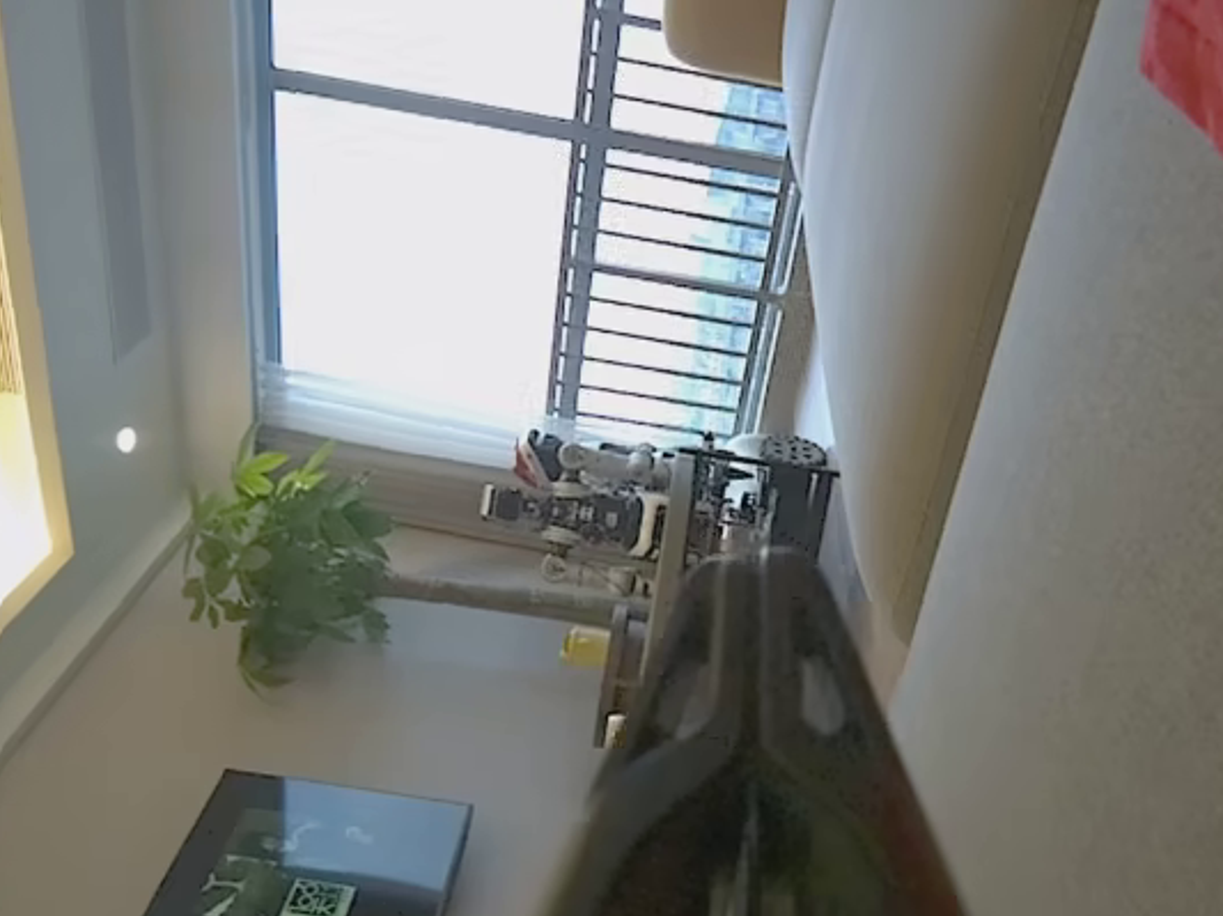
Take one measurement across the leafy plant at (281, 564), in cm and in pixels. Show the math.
Physical size ~ 63.5 cm
Edge pixels: (187, 560), (387, 569)
Size in pixels = sqrt((387 - 187)**2 + (569 - 560)**2) = 200 px
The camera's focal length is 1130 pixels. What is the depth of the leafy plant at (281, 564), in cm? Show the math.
Distance = focal length * physical size / size in pixels = 1130 * 63.5 / 200 = 358.8 cm
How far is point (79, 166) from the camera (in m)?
3.45
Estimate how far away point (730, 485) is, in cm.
354.7
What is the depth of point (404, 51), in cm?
397.0
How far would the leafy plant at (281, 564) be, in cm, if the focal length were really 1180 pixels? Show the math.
Distance = focal length * physical size / size in pixels = 1180 * 63.5 / 200 = 374.6 cm
